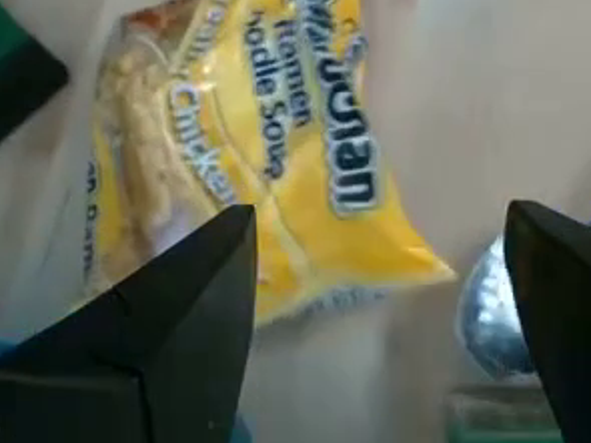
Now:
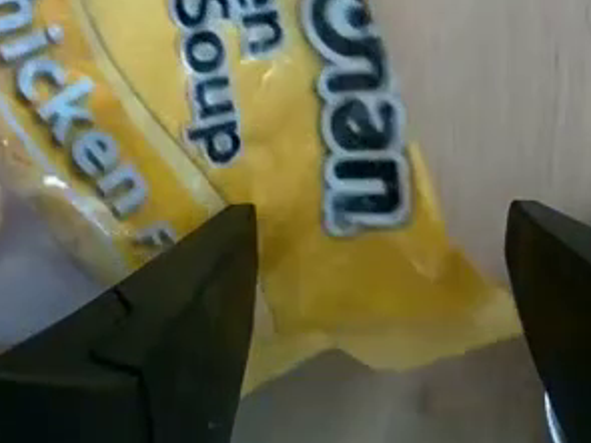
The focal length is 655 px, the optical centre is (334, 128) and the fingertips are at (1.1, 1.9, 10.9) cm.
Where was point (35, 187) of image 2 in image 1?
[187, 195]
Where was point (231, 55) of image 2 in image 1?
[287, 131]
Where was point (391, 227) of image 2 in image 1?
[370, 208]
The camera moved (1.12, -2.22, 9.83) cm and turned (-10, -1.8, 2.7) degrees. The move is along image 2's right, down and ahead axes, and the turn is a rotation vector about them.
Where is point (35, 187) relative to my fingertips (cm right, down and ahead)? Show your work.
In image 1: (187, 195)
Lens distortion: small
With the camera's turn undone = (187, 195) rotated by (10, 1.8, -2.7) degrees = (210, 87)
Parallax in x = 210 - 35 = 175 px
Pixels from centre = 210 - 334 = -124 px
Depth = (focal length · move right - pixels from centre · move ahead) / parallax = (655 · 1.12 - (-124) · 9.83) / 175 = (733.6 - (-1218.92)) / 175 = 1952.52 / 175 = 11.2 cm
Right of the camera = (x - centre x) · depth / focal length = (35 - 334) · 11.2 / 655 = -5.1 cm
Down from the camera = (y - centre y) · depth / focal length = (187 - 128) · 11.2 / 655 = 1.0 cm
From the fingertips = (right, down, depth) - fingertips = (-5.1, 1.0, 11.2) - (1.1, 1.9, 10.9) = (-6.2, -0.9, 0.3) cm
Between the fingers? no
